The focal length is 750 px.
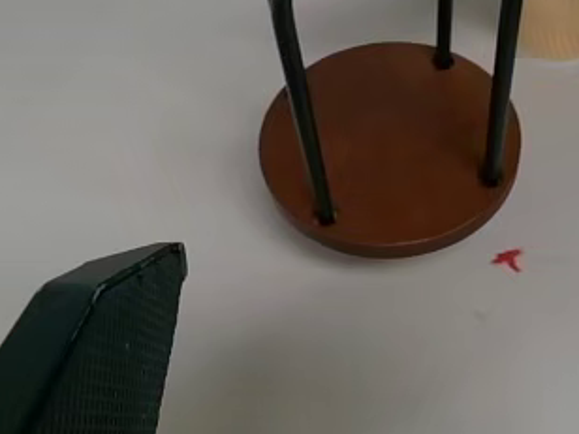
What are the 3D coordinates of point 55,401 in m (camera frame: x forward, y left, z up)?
(0.066, 0.020, -0.016)

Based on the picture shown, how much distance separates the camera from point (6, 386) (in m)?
0.07

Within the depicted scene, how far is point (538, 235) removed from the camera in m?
0.31

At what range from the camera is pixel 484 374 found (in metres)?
0.28

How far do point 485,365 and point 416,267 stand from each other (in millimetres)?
52

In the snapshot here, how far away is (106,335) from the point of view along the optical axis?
0.08 metres

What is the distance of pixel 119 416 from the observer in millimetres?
79

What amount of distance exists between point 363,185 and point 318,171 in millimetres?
31

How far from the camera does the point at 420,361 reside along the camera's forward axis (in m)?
0.29

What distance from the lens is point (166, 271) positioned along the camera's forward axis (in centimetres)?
9.6

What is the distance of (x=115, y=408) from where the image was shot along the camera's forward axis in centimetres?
7.8

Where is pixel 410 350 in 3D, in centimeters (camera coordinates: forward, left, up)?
(28.9, -4.8, -5.3)

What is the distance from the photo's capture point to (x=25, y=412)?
63mm

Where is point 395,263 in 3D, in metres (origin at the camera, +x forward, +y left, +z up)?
(0.312, -0.045, -0.020)

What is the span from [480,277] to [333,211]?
71mm
